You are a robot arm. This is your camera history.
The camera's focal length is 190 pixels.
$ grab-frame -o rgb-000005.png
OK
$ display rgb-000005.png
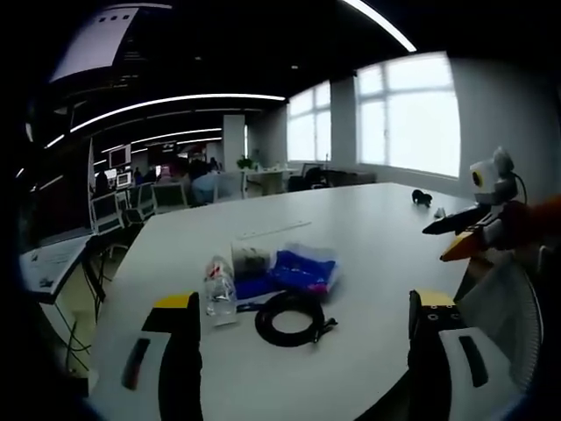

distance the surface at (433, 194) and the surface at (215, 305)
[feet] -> My estimate is 5.9 ft.
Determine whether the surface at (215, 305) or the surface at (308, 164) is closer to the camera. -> Closer: the surface at (215, 305)
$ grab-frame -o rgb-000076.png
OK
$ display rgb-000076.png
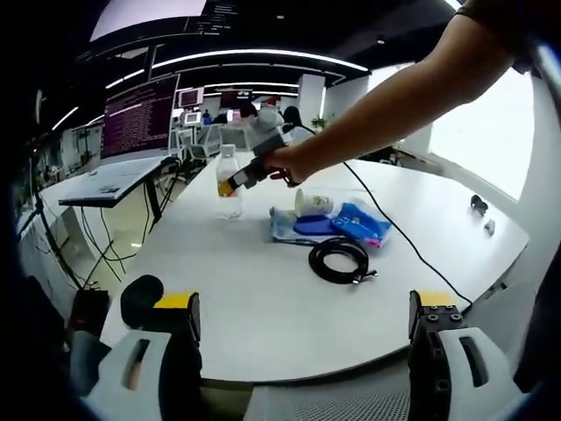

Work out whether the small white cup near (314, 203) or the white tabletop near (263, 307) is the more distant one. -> The small white cup is further away.
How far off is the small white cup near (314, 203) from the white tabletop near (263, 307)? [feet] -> It's about 0.9 ft.
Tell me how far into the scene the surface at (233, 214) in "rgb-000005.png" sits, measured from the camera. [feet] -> I'd say 2.9 ft.
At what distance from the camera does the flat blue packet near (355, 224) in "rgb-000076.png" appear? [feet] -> The depth is 1.3 ft.
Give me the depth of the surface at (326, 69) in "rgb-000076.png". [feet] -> Roughly 13.6 ft from the viewpoint.
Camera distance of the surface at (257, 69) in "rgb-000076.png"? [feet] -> The surface at (257, 69) in "rgb-000076.png" sits about 14.5 ft away.
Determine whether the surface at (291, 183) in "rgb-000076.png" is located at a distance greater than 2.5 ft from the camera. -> no
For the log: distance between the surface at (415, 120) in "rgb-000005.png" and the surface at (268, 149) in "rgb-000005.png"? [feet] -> Roughly 14.8 ft.
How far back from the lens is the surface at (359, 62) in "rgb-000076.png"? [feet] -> I'd estimate 10.5 ft.
